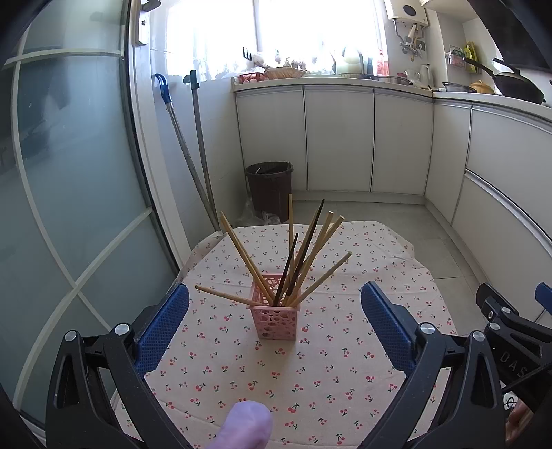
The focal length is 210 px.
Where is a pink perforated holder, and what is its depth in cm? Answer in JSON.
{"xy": [275, 323], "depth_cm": 30.7}
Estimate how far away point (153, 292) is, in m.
0.42
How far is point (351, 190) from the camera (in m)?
1.26
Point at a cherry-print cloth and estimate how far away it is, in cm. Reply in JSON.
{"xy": [326, 385], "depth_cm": 24.9}
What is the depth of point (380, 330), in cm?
7.5
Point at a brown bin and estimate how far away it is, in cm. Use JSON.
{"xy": [269, 180], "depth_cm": 101.8}
